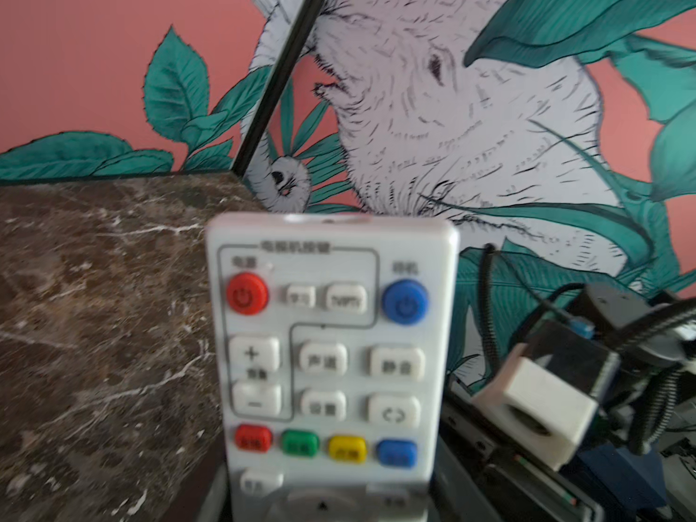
Is distance camera to the remote control located at (333,327) smaller than 9.2 cm?
Yes.

Does the spot at pixel (448,292) sit beyond the 3.4 cm mark from the camera?
Yes.

From where the camera sits, does the spot at pixel (35,43) lie nearer than the spot at pixel (275,98)?
Yes.

depth of the spot at pixel (280,454)
7.0 cm.

Report the depth value at the spot at pixel (155,427).
35.7 cm.

How far into the scene is the spot at pixel (206,201), counting from the camera?
69.8 cm.

Let me know the depth of the spot at pixel (290,188).
87.5 cm.

